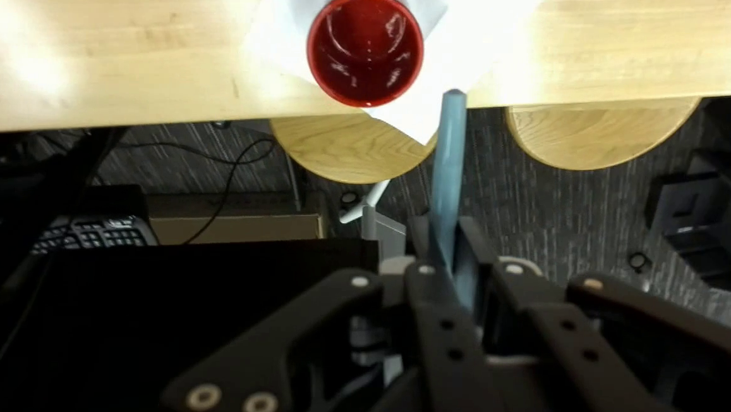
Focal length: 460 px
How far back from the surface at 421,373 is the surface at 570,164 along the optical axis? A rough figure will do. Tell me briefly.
Roughly 78 cm.
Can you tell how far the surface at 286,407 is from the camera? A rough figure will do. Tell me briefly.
Close to 8 cm.
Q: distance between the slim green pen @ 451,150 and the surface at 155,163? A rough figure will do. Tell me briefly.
158 cm
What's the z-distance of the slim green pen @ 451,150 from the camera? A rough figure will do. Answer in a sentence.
The depth is 15 cm.
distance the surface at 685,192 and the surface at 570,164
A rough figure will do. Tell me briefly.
About 99 cm apart.
